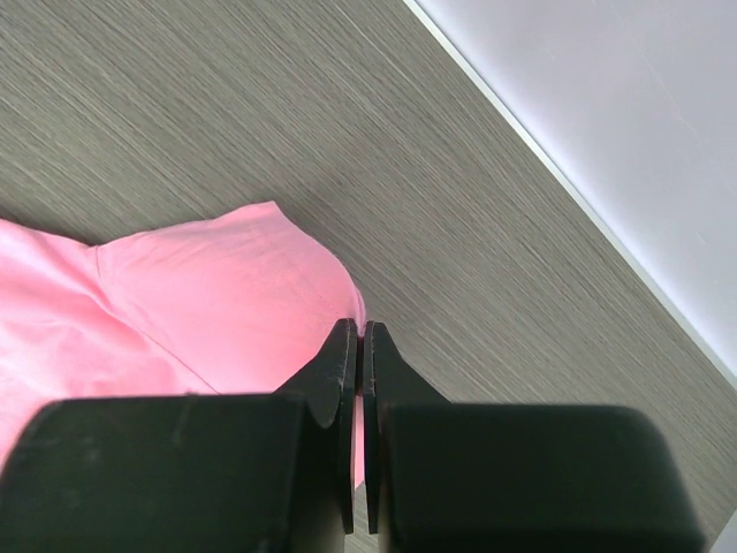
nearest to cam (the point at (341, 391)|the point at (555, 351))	point at (341, 391)
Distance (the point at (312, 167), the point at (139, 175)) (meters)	0.110
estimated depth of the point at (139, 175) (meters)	0.282
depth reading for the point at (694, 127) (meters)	0.267
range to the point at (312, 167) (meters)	0.311
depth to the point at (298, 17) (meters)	0.304
